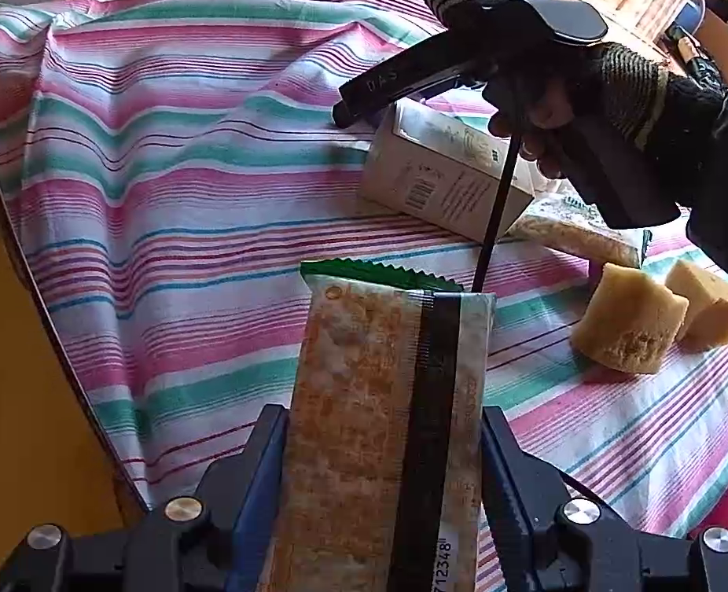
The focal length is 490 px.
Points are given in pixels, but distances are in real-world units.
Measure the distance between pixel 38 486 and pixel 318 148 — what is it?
0.831ft

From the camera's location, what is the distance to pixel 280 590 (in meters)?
0.09

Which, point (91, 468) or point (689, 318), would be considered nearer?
point (91, 468)

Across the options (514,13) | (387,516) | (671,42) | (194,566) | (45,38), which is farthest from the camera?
(671,42)

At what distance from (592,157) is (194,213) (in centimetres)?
20.6

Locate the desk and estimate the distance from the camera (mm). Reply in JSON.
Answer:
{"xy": [195, 181], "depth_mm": 241}

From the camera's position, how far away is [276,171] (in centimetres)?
27.9

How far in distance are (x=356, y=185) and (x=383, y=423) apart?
21.4cm

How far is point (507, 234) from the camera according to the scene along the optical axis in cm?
32.6

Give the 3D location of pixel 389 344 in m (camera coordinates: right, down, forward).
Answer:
(0.006, 0.012, 0.116)

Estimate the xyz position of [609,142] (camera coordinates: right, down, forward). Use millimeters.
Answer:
(124, -78, 213)

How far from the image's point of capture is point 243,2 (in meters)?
0.33

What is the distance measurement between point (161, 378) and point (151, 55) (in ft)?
0.84

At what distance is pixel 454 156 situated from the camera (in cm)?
27.0

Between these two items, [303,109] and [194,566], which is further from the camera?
[303,109]

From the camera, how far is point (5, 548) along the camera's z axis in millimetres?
126

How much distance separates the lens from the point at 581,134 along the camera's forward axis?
221mm

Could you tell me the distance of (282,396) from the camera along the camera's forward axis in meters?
0.20
